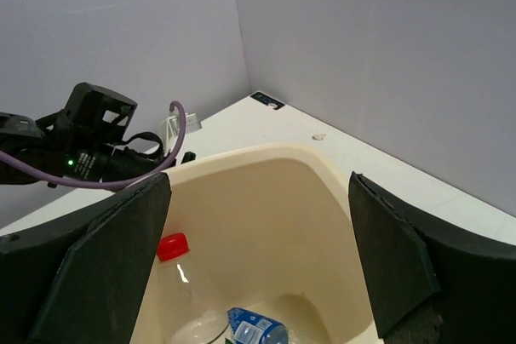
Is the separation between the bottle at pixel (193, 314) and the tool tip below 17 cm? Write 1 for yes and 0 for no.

0

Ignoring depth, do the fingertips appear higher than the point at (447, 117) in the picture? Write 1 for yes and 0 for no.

0

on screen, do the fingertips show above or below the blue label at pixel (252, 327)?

above

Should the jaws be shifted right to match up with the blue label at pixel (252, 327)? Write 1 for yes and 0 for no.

0

